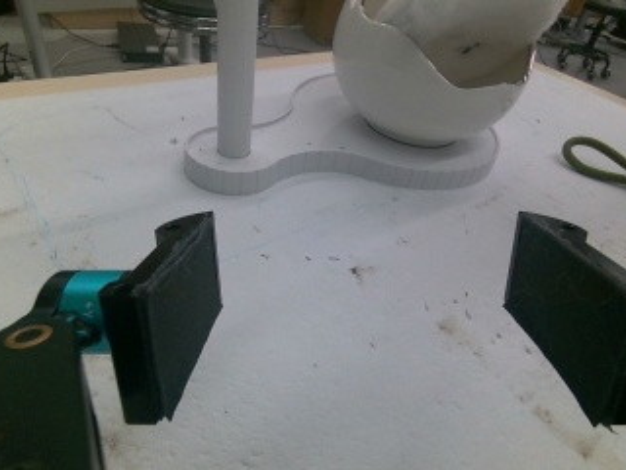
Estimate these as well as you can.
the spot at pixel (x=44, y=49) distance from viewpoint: 1.50m
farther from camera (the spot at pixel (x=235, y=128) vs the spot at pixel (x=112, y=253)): the spot at pixel (x=235, y=128)
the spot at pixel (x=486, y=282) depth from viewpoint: 0.22m
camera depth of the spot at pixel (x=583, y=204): 0.31m
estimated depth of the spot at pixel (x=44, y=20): 2.04m
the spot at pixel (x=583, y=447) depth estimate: 0.16m
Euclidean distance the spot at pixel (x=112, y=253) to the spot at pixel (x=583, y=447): 0.22m
